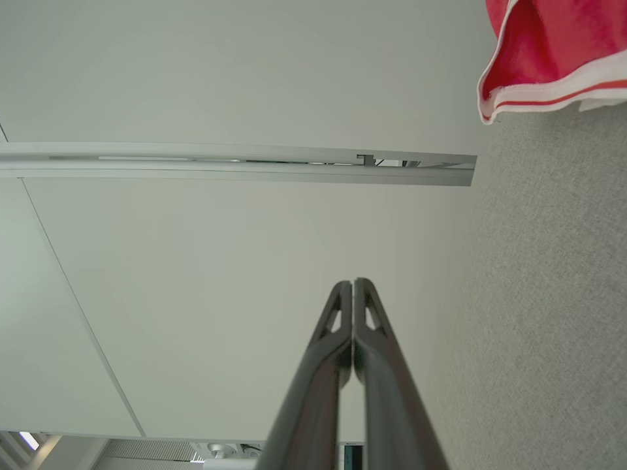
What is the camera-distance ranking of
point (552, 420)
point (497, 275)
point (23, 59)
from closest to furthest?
point (552, 420) → point (497, 275) → point (23, 59)

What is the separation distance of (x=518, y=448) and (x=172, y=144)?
2.030ft

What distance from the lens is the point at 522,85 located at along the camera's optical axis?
18.5cm

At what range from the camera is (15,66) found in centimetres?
53.3

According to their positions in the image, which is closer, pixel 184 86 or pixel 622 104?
pixel 622 104

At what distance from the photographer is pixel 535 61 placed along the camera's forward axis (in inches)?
6.84

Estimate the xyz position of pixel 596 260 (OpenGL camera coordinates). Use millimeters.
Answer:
(154, -14, -156)

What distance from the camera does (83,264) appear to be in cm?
70.4

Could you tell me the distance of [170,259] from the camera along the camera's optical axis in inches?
26.77

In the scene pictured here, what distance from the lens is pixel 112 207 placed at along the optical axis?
0.63 m

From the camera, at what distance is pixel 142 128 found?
1.852ft

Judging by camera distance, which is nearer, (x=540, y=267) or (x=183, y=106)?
(x=540, y=267)

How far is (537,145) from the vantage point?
0.22 m

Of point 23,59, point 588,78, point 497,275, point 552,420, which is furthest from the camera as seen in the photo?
point 23,59

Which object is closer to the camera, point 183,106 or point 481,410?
point 481,410

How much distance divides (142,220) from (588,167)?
0.68 meters

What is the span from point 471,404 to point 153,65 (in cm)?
64.6

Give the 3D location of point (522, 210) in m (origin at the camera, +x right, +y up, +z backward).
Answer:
(0.163, 0.019, -0.234)

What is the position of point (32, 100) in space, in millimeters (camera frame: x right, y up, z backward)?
(-463, 222, -558)

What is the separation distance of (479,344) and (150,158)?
58.2 centimetres

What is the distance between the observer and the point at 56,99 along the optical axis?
554 mm

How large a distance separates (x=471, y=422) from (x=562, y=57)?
1.135 feet

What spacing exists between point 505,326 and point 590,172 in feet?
0.48
